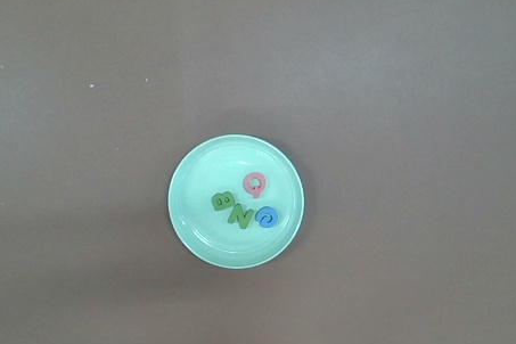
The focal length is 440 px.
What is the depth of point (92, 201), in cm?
67.3
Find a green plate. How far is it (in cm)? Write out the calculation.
Position in the image: (236, 189)
Endpoints: (169, 201), (303, 201)
Apparent span = 303 - 169 = 134 px
Real span: about 19.7 cm
Distance from the camera = focal length * real span / apparent span = 440 * 19.7 / 134 = 64.7 cm
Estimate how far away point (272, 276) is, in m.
0.690
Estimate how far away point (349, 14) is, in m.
0.618
